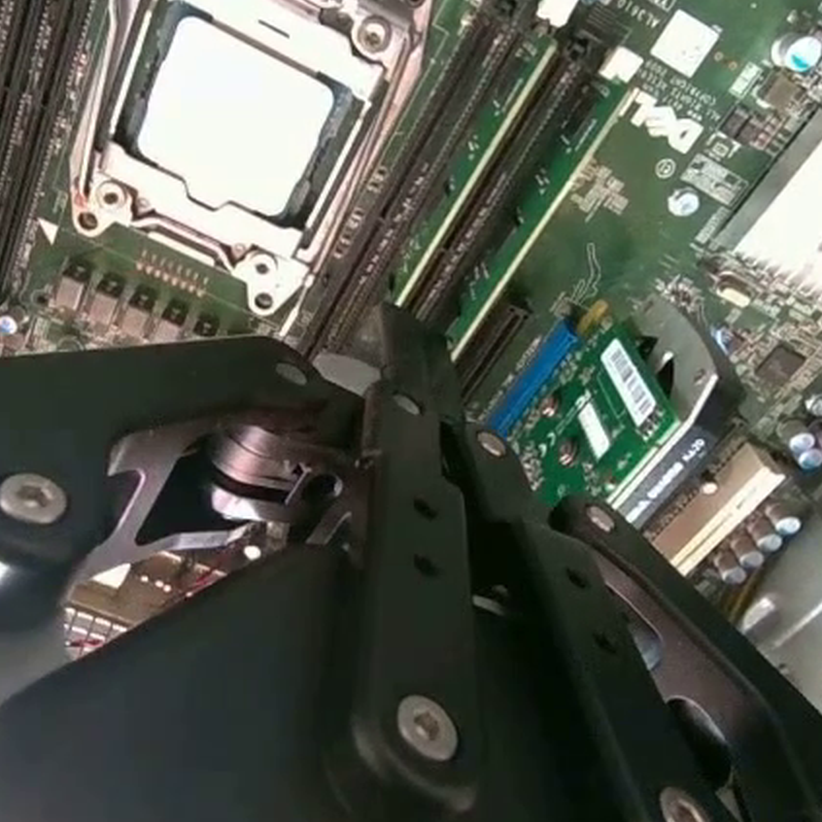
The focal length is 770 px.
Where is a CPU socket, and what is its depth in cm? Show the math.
Location: (249, 82)
Endpoints: (90, 85), (379, 155)
Size in the image = √((379 − 90)² + (155 − 85)²) = 297 px
Real size ≈ 7.9 cm
Distance from the camera = focal length × real size / size in the image = 770 × 7.9 / 297 = 20.5 cm
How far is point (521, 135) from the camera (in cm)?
20.4
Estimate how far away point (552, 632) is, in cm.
8.6
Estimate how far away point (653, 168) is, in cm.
21.2
